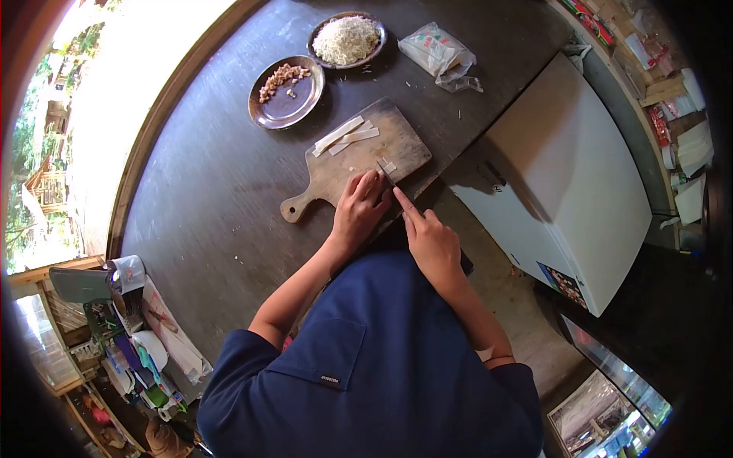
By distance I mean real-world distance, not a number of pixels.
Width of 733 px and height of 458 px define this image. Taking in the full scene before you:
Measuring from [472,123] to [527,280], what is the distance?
1415 mm

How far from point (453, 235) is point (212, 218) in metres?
0.583

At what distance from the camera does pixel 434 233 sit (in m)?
0.366

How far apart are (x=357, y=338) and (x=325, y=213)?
288 millimetres

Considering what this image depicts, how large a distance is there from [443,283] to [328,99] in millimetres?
437

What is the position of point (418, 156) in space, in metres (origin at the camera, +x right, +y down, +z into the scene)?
(0.107, -0.125, 0.439)

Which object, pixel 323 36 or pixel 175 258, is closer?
pixel 323 36

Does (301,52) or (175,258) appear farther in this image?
(175,258)

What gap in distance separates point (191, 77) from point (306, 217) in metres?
0.640

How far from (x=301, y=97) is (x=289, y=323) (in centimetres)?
47.8

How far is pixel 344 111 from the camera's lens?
465mm

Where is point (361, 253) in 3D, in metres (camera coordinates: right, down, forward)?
(-0.005, 0.065, 0.461)

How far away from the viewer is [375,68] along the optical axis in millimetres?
446

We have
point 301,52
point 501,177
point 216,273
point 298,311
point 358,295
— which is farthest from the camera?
point 501,177

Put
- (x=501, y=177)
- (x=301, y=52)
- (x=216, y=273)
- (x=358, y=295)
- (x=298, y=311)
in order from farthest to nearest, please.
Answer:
(x=501, y=177) > (x=216, y=273) > (x=301, y=52) > (x=298, y=311) > (x=358, y=295)

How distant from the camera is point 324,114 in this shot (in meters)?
0.472

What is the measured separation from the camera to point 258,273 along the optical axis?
520 mm

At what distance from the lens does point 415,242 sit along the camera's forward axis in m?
0.388

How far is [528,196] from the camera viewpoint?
1.753 ft

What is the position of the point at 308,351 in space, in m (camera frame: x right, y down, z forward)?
(-0.063, 0.148, 0.231)

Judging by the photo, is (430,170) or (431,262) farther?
(430,170)

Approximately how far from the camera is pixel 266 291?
1.696ft

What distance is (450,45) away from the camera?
0.382 metres
